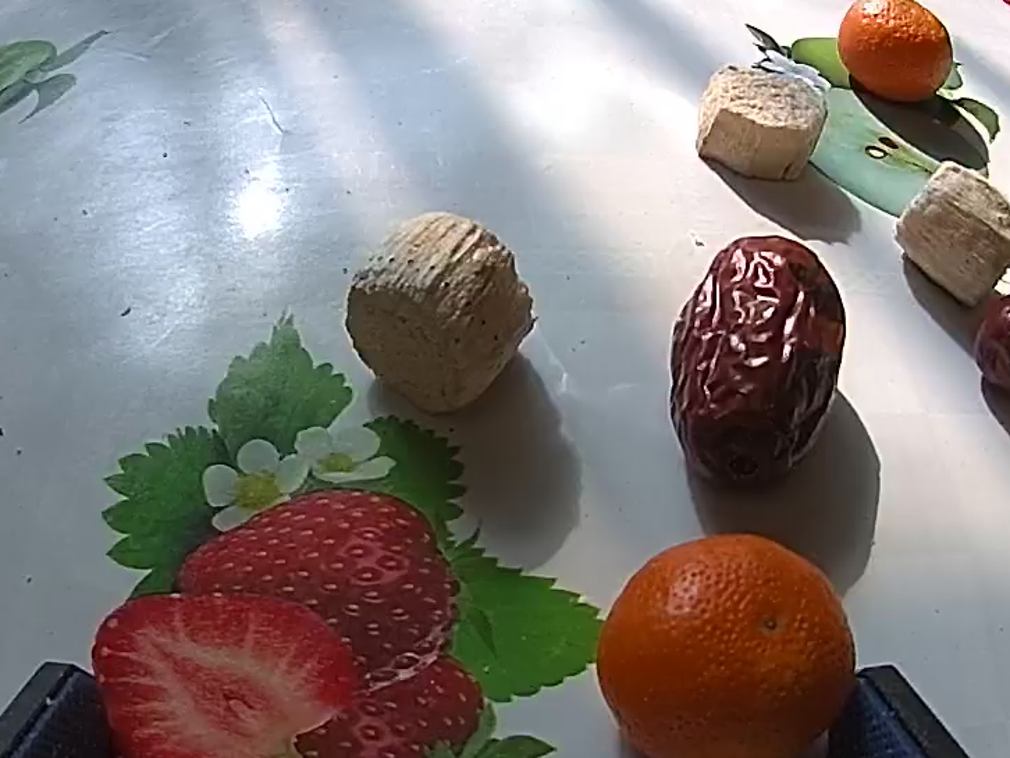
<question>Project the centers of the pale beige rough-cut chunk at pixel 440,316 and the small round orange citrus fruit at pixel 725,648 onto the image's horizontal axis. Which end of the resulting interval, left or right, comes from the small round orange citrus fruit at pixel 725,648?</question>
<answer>Right</answer>
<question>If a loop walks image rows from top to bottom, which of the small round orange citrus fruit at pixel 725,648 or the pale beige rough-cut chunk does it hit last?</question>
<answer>The small round orange citrus fruit</answer>
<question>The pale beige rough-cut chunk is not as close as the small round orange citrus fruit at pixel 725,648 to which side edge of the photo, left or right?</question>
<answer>Right</answer>
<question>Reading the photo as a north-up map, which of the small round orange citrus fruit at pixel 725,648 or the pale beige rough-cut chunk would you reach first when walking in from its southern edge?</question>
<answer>The small round orange citrus fruit</answer>
